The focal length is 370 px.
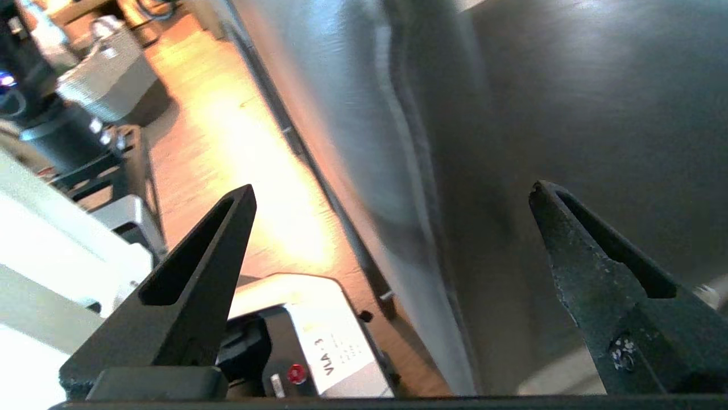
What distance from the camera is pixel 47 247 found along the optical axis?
1.054 feet

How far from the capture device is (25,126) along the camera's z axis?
0.480 meters

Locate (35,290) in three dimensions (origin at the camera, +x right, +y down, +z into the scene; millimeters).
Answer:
(-239, 60, 261)

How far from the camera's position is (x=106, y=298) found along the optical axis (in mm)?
363

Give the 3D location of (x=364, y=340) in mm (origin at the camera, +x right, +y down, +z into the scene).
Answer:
(-2, 238, 650)

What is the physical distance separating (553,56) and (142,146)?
0.597 metres

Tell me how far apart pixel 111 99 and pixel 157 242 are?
1.998 metres

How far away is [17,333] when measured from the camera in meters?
0.228

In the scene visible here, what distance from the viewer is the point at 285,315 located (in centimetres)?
70.4

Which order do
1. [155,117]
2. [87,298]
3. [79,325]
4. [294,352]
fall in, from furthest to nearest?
1. [155,117]
2. [294,352]
3. [87,298]
4. [79,325]

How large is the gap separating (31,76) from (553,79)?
62.5cm

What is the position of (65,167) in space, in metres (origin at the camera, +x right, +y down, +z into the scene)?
(-0.444, -0.059, 0.532)

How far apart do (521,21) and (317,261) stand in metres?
0.767

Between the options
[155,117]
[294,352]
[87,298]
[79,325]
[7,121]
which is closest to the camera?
[79,325]

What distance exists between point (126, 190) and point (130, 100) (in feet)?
6.380

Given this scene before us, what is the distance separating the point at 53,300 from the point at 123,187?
0.277 metres

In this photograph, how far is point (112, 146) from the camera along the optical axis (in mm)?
554

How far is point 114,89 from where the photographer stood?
6.507ft

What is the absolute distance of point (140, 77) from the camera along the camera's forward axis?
2.058 metres

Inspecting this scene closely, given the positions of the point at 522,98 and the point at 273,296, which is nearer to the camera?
the point at 522,98

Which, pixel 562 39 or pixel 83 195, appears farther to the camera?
pixel 83 195

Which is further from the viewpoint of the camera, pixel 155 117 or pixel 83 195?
pixel 155 117

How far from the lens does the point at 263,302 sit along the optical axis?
2.369 feet
